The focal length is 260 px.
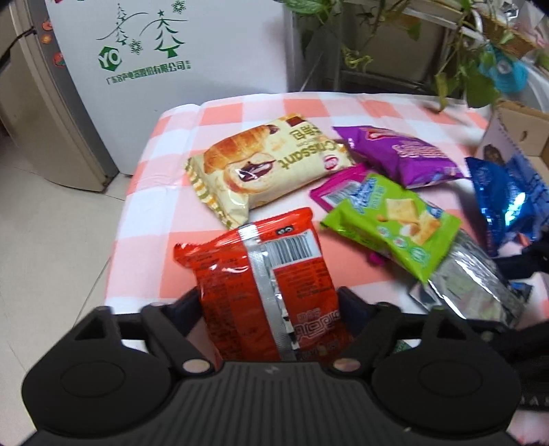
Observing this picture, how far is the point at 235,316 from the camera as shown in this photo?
0.123 m

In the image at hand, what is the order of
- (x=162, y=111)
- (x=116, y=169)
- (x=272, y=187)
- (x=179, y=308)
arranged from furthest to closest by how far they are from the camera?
(x=116, y=169) → (x=162, y=111) → (x=272, y=187) → (x=179, y=308)

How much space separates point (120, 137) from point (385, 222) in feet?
2.016

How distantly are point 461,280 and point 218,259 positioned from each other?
148 mm

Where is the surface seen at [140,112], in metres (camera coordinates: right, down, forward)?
(-0.267, -0.241, 0.431)

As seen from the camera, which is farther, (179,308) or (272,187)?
(272,187)

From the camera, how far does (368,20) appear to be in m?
0.230

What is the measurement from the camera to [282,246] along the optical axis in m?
0.140

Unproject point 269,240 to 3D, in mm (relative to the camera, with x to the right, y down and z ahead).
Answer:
(-1, 6, 142)

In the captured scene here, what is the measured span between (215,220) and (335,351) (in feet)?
0.426

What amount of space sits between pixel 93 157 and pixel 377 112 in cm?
70.0

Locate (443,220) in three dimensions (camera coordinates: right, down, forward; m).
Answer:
(0.116, -0.007, 0.146)

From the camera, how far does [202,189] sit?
18.8 cm

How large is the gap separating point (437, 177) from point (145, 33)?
17.46 inches

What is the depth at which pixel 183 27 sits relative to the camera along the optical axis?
0.269 meters

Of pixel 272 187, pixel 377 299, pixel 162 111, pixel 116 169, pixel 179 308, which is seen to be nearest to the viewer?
pixel 179 308

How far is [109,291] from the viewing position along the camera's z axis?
6.57 inches

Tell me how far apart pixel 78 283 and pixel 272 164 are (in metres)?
0.601

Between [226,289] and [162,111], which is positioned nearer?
[226,289]

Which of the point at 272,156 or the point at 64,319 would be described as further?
the point at 64,319

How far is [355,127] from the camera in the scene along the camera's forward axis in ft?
0.710

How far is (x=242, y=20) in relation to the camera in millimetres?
251

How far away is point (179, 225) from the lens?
0.197 m
